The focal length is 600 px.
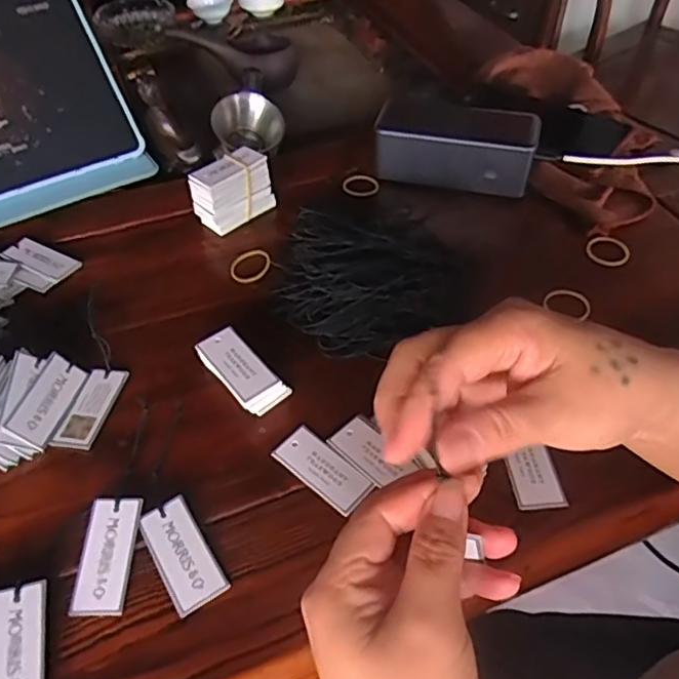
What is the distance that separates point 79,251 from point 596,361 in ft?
1.31

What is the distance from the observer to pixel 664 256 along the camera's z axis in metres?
0.46

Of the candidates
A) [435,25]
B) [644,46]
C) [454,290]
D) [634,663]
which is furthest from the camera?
[644,46]

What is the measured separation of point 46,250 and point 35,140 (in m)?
0.13

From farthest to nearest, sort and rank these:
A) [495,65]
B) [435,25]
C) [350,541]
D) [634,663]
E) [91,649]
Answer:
1. [435,25]
2. [495,65]
3. [634,663]
4. [91,649]
5. [350,541]

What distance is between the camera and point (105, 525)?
12.33 inches

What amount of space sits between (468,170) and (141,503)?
36.4 cm

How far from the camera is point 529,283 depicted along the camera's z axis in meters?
0.44

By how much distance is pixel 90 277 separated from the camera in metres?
0.46

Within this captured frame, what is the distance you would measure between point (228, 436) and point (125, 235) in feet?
0.75

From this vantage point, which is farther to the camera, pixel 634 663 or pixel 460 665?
pixel 634 663

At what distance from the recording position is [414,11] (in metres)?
0.84

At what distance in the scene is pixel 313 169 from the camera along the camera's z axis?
0.56 m

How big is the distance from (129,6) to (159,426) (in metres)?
0.77

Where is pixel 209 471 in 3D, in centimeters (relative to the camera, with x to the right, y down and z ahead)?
(-7.4, 7.6, 33.9)

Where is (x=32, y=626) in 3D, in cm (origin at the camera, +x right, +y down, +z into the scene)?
(-14.6, 13.6, 28.0)

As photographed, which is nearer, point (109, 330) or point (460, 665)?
point (460, 665)

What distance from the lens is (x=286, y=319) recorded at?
0.41m

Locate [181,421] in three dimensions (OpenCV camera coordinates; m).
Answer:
(-0.097, 0.050, 0.363)

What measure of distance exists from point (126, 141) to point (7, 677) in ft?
1.48

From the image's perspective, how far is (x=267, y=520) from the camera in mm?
321

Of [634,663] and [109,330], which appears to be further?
[634,663]

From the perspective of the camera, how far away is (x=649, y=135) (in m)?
0.55
